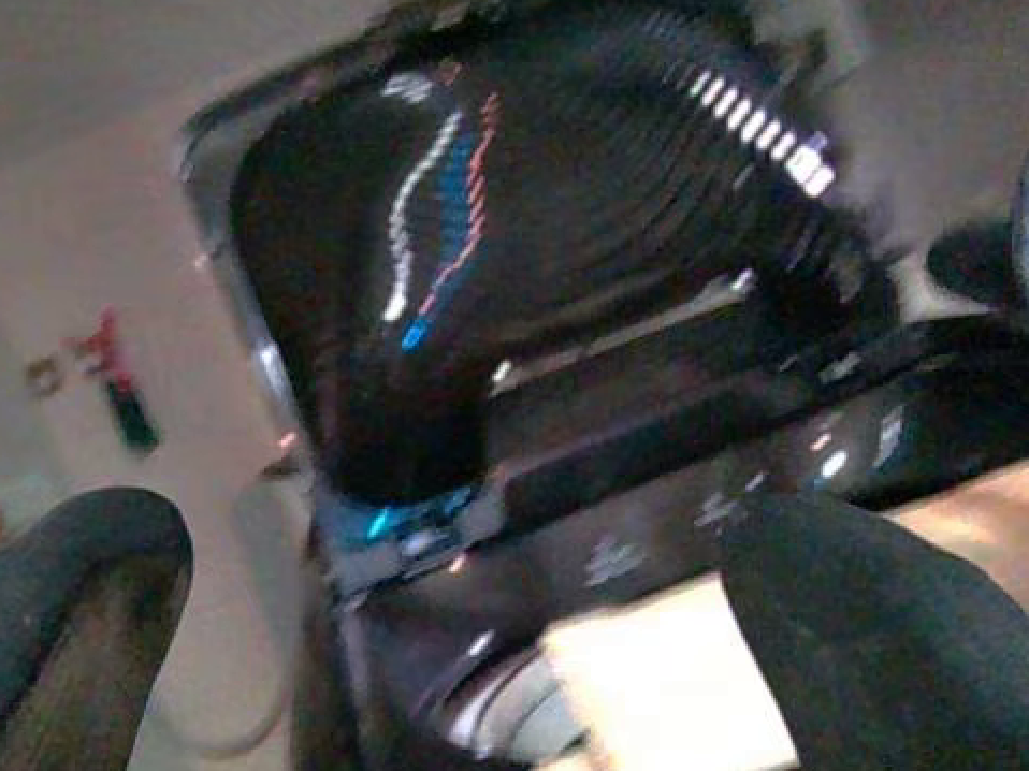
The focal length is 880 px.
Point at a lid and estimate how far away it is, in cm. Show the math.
Position in the image: (493, 183)
Edges: (253, 342), (777, 83)
Size in pixels = √((777 − 253)² + (342 − 83)²) = 585 px
Real size ≈ 46.9 cm
Distance = focal length × real size ÷ size in pixels = 880 × 46.9 ÷ 585 = 70.6 cm
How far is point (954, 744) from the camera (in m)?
0.065
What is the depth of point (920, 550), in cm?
7.6
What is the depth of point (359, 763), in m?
0.356
